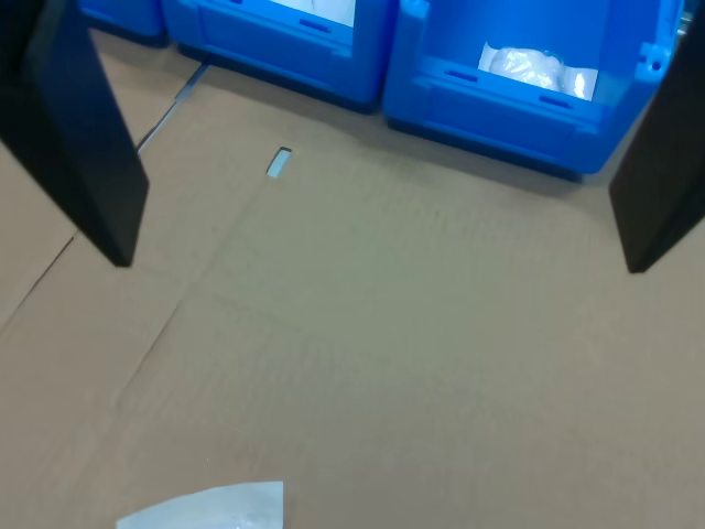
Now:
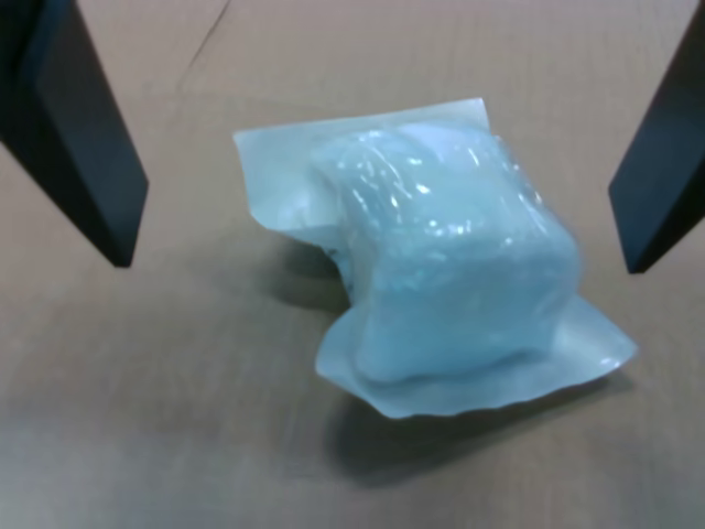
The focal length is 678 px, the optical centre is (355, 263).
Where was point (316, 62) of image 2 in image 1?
[213, 390]
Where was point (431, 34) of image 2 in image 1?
[295, 372]
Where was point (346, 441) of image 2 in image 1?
out of view
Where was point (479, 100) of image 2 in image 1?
[281, 484]
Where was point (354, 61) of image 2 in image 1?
[237, 392]
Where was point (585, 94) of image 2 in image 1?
[374, 448]
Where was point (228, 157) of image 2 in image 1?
[134, 473]
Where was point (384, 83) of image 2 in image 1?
[251, 417]
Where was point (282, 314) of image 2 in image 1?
out of view
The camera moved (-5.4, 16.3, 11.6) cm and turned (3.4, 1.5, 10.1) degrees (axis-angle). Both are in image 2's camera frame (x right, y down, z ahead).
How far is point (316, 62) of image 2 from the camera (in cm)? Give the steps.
In image 1: (213, 390)
Lens distortion: small
Without the rotation = (213, 390) rotated by (-3.4, -1.5, -10.1) degrees = (221, 458)
Shift in y = 458 - 62 = 396 px
Pixels from centre = 458 - 263 = 195 px
Depth = (focal length × move down - pixels from centre × move ahead) / shift = (678 × 16.3 - 195 × 11.6) / 396 = (11051.4 - 2262) / 396 = 8789.4 / 396 = 22.2 cm
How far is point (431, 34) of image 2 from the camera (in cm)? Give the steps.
In image 1: (295, 372)
Lens distortion: small
Without the rotation = (295, 372) rotated by (-3.4, -1.5, -10.1) degrees = (300, 424)
Shift in y = 424 - 34 = 390 px
Pixels from centre = 424 - 263 = 161 px
Depth = (focal length × move down - pixels from centre × move ahead) / shift = (678 × 16.3 - 161 × 11.6) / 390 = (11051.4 - 1867.6) / 390 = 9183.8 / 390 = 23.5 cm
